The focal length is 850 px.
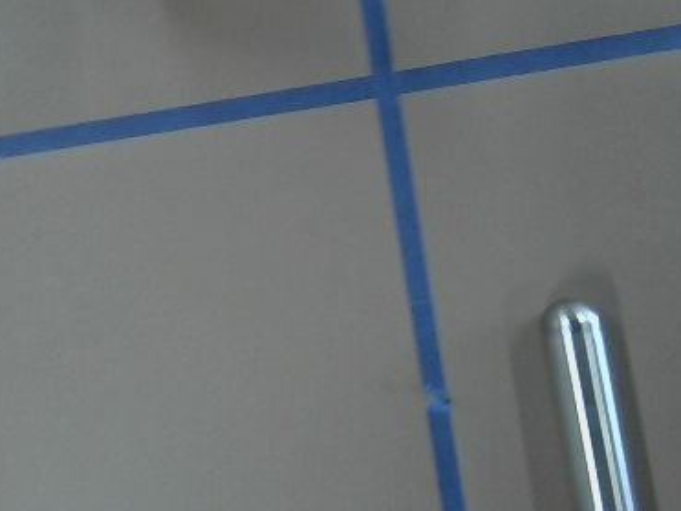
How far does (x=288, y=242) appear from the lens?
1.225 ft

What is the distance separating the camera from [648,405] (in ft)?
1.24

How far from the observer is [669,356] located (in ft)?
1.24

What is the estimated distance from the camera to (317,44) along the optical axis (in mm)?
368

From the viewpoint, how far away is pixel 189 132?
1.215 feet

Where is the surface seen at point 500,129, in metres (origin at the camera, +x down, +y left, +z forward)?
(-0.054, -0.069, 0.371)

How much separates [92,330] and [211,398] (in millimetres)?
61

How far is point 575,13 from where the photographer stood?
368 millimetres

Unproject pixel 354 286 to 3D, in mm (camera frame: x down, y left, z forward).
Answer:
(14, -6, 375)

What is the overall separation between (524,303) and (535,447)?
6.3 centimetres

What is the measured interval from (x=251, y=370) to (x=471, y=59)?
0.17 m

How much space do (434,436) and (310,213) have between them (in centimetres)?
11.2

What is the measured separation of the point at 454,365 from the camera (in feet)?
1.24

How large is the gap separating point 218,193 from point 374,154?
70 mm

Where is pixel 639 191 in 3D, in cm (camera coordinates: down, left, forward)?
(-2.7, -12.7, 37.3)

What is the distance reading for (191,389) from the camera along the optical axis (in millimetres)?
377

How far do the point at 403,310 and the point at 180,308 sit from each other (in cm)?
9.8

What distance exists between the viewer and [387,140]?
37.1cm
